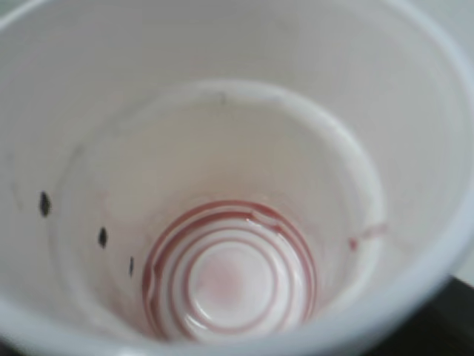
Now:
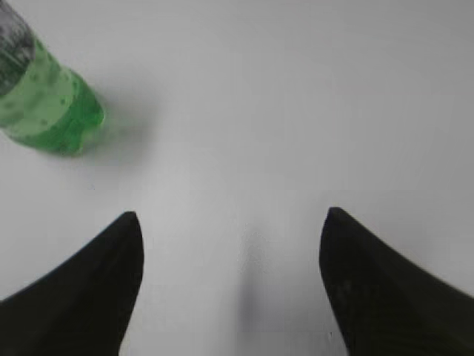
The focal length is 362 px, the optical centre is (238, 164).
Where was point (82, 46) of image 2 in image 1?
out of view
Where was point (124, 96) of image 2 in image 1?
out of view
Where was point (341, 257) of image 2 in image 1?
on the gripper
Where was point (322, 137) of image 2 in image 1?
out of view
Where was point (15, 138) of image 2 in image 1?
out of view
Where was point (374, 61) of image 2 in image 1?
out of view
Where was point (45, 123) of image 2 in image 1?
out of view
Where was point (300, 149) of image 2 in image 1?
out of view
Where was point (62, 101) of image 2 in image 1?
out of view
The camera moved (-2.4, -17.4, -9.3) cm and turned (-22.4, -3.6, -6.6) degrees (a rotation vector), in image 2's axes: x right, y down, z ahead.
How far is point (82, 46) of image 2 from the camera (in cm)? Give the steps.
In image 1: out of view, so can't triangulate
Depth by eye ≈ 28.5 cm
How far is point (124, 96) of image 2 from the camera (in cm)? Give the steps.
In image 1: out of view, so can't triangulate
Depth by eye ≈ 27.1 cm
